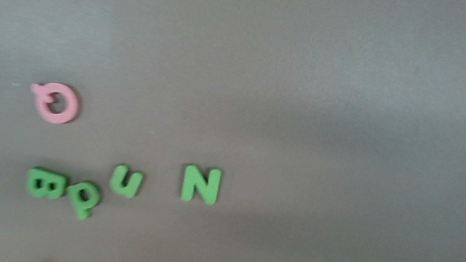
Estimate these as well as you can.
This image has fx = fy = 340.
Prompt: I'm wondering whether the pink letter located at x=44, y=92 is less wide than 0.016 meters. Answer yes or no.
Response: no

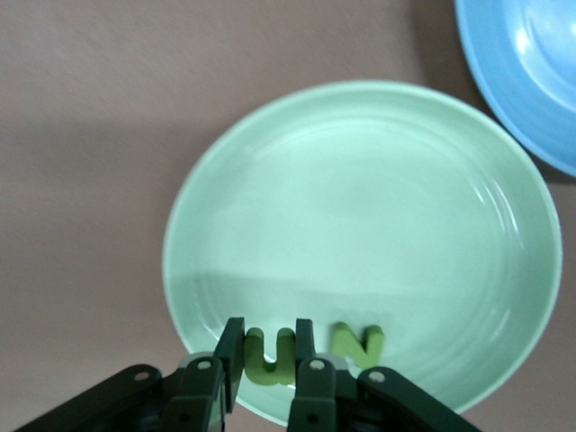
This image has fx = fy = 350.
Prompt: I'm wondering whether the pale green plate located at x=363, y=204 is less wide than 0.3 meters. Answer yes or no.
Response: yes

